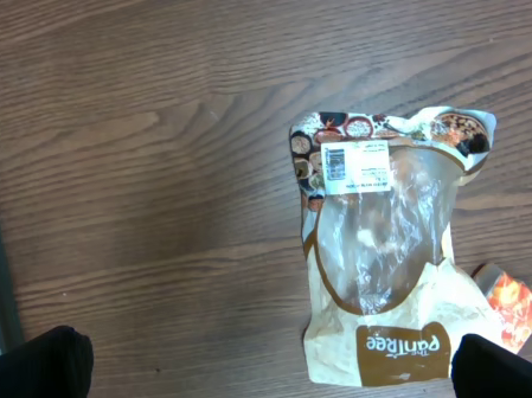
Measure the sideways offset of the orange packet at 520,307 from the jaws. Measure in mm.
Should be 196 millimetres to the right.

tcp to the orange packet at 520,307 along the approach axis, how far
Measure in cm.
That'd be 16.3 centimetres.

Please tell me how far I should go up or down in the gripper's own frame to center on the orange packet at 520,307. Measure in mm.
It's 122 millimetres down.

